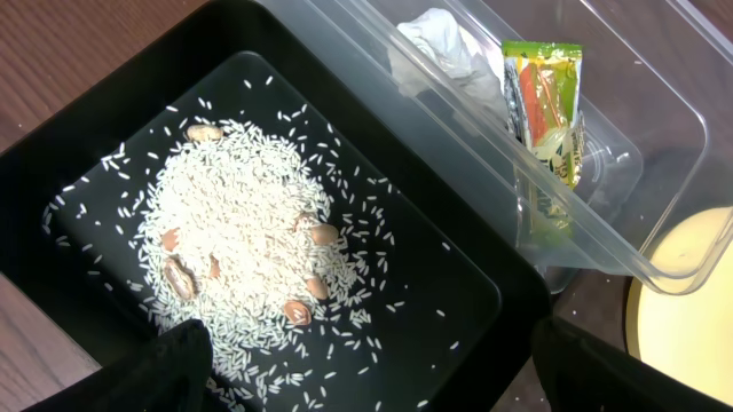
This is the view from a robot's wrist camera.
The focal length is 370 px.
camera range to the green-and-orange wrapper at (543, 109)	247 mm.
dist the white scrap at (440, 41) to the black bin at (458, 247)	133 mm.
depth to the spot at (543, 158)	256 mm.
